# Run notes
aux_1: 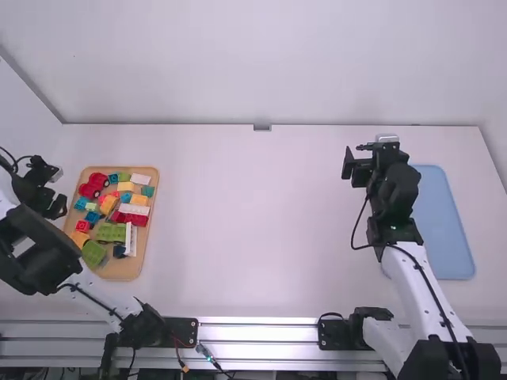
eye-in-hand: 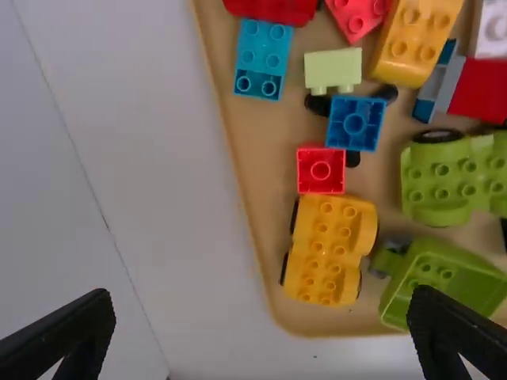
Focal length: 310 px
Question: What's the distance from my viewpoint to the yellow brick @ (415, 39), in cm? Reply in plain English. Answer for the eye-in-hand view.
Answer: I'd estimate 17.3 cm.

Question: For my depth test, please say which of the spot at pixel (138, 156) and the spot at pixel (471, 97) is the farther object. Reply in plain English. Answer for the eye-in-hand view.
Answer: The spot at pixel (138, 156), it's more distant.

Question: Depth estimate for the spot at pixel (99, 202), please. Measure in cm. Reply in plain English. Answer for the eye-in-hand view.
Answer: It's about 28.4 cm away.

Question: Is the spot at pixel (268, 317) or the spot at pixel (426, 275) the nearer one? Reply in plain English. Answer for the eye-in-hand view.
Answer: The spot at pixel (426, 275) is closer to the camera.

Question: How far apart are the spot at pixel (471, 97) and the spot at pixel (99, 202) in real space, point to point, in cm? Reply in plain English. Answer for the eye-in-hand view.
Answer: It's about 30.0 cm.

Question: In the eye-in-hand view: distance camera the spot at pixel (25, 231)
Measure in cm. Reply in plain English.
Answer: The spot at pixel (25, 231) sits about 21.5 cm away.

